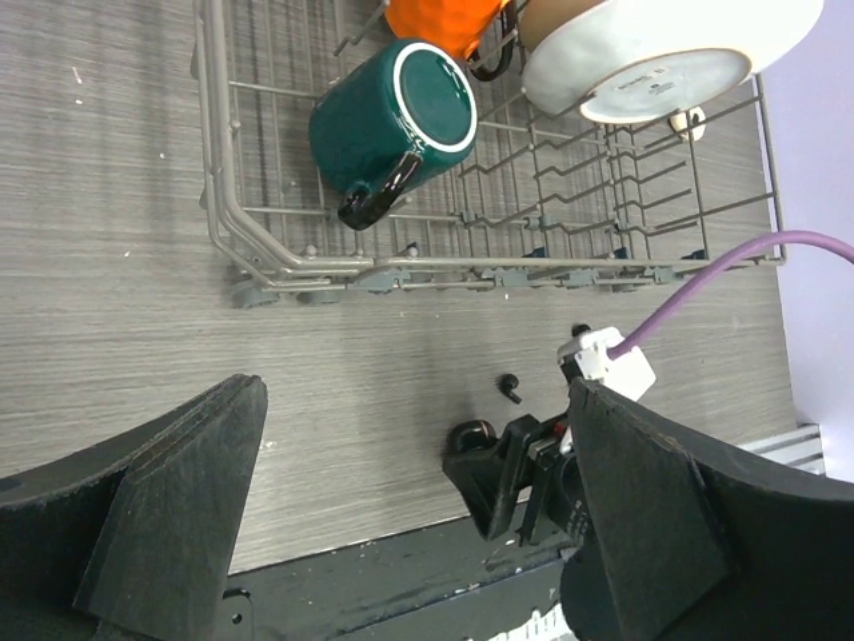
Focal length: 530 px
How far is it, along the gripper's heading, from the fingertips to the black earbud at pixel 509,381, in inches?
about 7.1 inches
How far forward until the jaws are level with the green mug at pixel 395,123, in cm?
about 20.4 centimetres
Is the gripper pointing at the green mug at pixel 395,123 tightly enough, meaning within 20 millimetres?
no
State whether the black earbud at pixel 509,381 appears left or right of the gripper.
right
